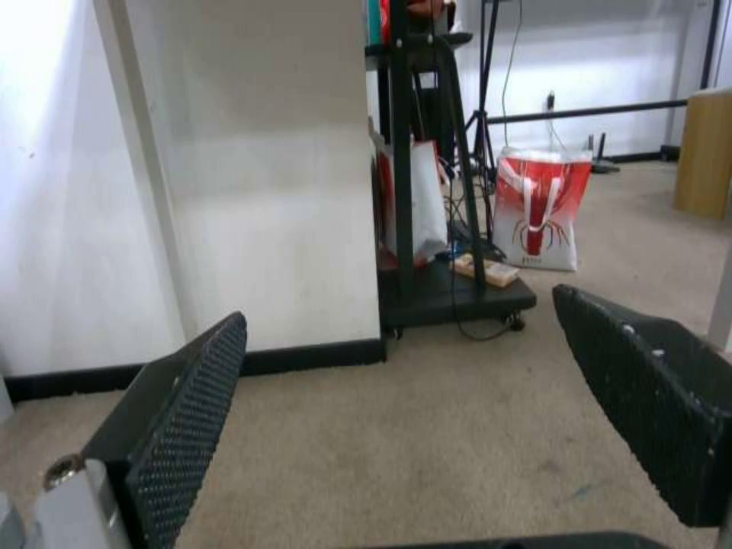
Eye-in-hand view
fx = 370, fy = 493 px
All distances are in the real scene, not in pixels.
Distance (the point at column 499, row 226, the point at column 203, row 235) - 1010 mm.
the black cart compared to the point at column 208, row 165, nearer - The point at column 208, row 165.
